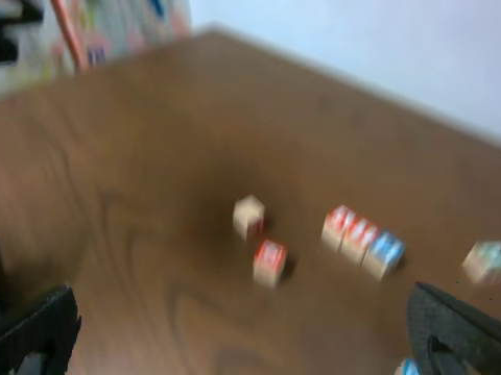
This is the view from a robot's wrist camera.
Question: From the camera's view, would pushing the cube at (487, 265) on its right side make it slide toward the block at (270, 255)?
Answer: yes

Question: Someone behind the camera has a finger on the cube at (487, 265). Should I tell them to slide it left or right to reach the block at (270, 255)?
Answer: left

